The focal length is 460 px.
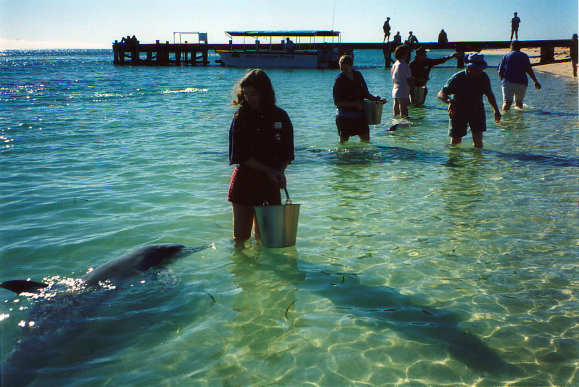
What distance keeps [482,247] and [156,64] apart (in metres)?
57.4

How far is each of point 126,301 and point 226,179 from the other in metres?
3.98

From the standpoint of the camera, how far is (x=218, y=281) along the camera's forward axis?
4062mm

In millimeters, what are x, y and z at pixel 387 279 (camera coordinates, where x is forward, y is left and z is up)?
(3994, -845, -748)

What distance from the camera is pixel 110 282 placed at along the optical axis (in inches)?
153

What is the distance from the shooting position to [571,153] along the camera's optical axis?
28.5 feet

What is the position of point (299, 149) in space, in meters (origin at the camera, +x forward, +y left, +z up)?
(10.02, -0.22, 0.96)

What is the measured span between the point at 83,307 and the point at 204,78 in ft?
116

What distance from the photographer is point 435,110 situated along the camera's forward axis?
15906mm

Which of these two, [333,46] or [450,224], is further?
[333,46]

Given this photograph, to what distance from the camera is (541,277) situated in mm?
3936

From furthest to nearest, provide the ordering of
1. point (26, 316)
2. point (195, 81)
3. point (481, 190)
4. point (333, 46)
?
point (333, 46)
point (195, 81)
point (481, 190)
point (26, 316)

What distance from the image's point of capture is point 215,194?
673 centimetres

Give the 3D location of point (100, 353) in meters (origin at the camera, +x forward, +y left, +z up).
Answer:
(3.10, 1.27, -1.08)

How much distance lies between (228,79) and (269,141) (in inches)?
1312

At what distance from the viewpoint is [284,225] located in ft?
12.5

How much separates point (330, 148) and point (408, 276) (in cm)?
620

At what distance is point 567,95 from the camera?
1817 cm

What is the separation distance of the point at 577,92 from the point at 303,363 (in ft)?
67.6

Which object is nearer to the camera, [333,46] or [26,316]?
[26,316]

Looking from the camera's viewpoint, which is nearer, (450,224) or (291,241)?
(291,241)

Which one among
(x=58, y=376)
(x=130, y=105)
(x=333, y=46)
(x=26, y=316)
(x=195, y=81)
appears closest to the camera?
(x=58, y=376)

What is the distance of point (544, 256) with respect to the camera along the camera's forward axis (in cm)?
431
